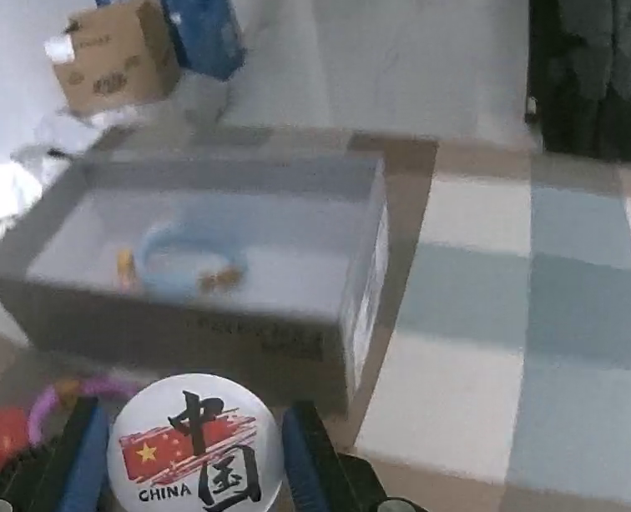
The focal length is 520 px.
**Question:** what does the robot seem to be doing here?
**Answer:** it seems to be holding a round white badge near an open box, maybe to put it inside.

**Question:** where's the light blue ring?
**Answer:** inside the open grey box

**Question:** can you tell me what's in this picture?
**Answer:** a gripper holds a round white badge with a red flag design and the word china, with an open grey box holding a light blue ring behind it on a checked cloth.

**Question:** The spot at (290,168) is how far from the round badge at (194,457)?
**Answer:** 16.9 cm

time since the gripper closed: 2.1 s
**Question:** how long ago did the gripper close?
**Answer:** the gripper closed 2.1 s ago.

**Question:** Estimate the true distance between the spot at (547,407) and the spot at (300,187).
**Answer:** 15.8 cm

